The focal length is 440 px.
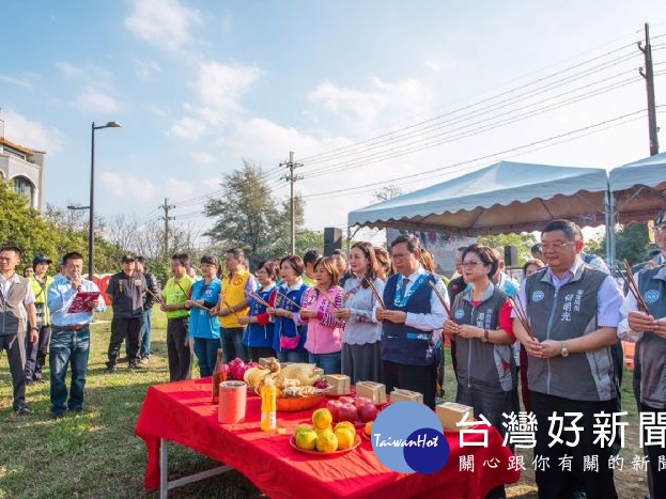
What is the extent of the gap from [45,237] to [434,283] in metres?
17.1

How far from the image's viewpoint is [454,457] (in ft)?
5.25

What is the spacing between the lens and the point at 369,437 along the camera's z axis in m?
1.67

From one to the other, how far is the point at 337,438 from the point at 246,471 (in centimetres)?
39

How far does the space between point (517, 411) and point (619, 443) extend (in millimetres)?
956

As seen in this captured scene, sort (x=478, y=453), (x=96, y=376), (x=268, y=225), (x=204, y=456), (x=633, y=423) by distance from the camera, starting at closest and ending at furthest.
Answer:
(x=478, y=453) → (x=204, y=456) → (x=633, y=423) → (x=96, y=376) → (x=268, y=225)

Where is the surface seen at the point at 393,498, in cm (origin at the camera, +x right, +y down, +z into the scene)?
(19, 77, 137)

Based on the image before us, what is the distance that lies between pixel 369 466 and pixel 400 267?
155 centimetres

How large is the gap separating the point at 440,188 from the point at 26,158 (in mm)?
43239

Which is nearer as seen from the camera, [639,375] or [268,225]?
[639,375]

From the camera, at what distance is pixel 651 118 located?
10.6 m

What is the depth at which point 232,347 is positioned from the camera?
15.4 ft

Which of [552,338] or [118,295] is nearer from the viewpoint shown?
[552,338]

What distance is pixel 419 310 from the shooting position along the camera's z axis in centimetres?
271

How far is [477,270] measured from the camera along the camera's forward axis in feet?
8.27

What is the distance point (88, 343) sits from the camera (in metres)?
4.14

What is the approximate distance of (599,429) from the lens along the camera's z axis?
201 centimetres

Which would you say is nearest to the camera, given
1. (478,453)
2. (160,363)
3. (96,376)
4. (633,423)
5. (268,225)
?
(478,453)

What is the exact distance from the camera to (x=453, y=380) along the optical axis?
223 inches

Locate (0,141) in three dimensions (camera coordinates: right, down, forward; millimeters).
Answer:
(-26726, -8675, 34732)

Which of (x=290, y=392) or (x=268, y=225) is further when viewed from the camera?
(x=268, y=225)

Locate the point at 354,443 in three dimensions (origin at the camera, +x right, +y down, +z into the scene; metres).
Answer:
(0.08, 0.69, 1.57)

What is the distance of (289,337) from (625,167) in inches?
131
